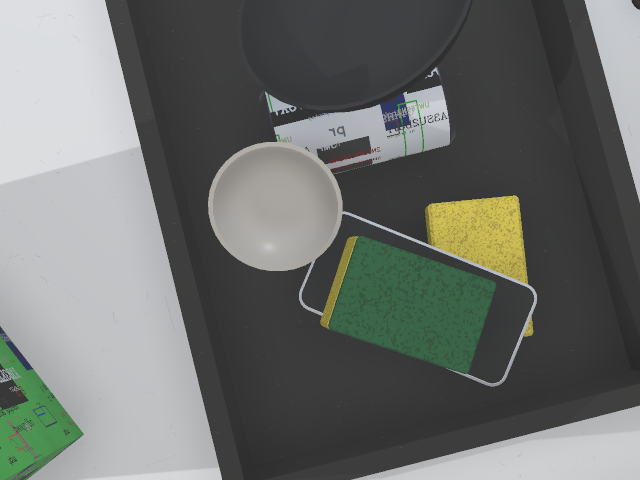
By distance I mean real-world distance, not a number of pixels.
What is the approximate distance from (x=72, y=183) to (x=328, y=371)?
225 millimetres

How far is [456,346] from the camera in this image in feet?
2.113

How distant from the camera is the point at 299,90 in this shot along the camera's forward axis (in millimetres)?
665

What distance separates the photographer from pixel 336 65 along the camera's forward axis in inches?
26.69

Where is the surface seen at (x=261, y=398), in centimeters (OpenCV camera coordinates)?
(-4.1, 11.1, 71.9)

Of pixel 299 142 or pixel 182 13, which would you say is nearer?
pixel 299 142

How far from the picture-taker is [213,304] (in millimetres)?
723

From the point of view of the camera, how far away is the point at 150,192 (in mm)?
730

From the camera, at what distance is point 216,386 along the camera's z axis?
0.648 metres

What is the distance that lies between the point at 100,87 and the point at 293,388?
0.255 metres

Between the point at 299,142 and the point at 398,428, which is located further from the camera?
the point at 398,428

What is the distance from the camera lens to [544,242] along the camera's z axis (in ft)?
2.381

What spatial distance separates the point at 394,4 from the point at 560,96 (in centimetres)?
14.0

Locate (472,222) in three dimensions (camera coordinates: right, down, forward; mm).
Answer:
(103, -12, 697)

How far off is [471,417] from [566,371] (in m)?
0.084

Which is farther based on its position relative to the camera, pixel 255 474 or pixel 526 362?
pixel 526 362

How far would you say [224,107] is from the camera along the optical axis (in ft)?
2.399
